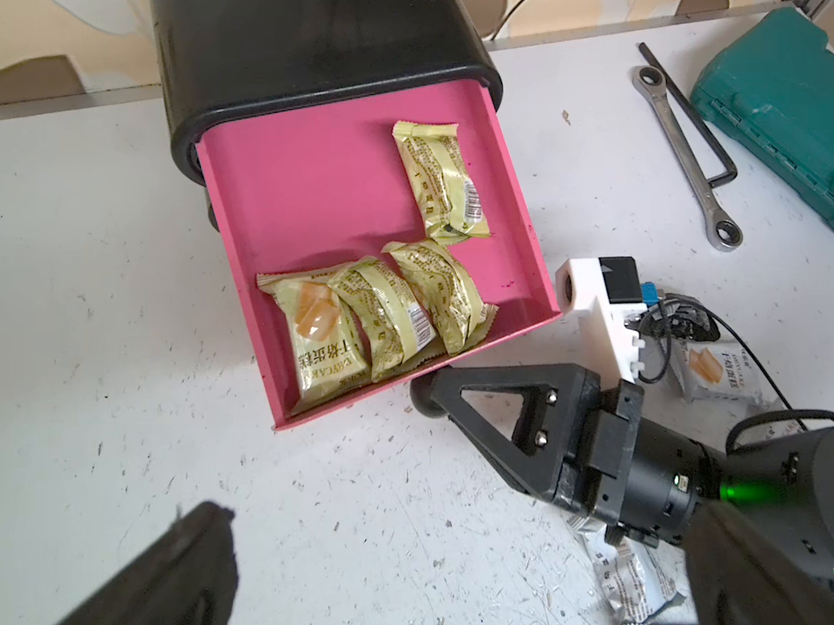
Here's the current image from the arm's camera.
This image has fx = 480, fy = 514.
Input: Relative to the frontmost yellow-green packet at <318, 342>, does the white packet at <716, 377> belong to the background or the foreground of the shot?
Output: the background
Input: If this were one lens of a stereo pair, which would show the larger disparity between left and right images: the frontmost yellow-green packet at <318, 342> or the white packet at <716, 377>?
Output: the frontmost yellow-green packet
Input: If a detector's box slid from the white packet at <716, 377> onto the frontmost yellow-green packet at <318, 342> by mistake, did it slide left or right?
Output: left
Input: If a tool sits on the right side of the white packet at <716, 377> in the camera's view and pushes it sideways, will the white packet at <716, 377> move away from the gripper?
Output: no
